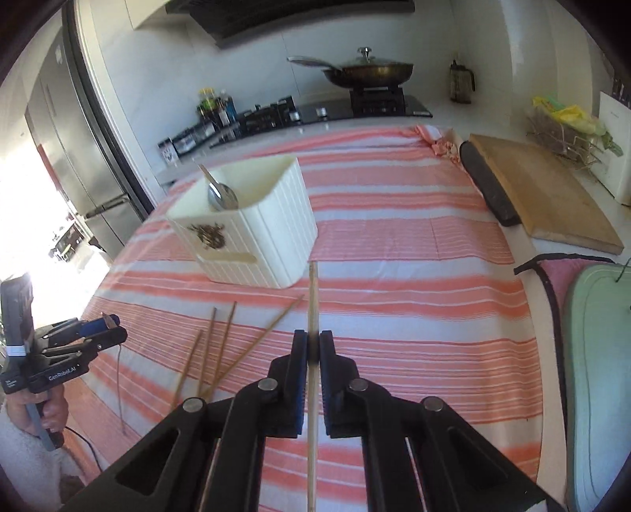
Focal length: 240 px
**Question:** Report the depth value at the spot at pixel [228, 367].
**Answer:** Roughly 24.4 cm

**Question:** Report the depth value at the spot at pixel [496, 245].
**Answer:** Roughly 25.8 cm

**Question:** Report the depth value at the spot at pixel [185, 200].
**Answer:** Roughly 29.8 cm

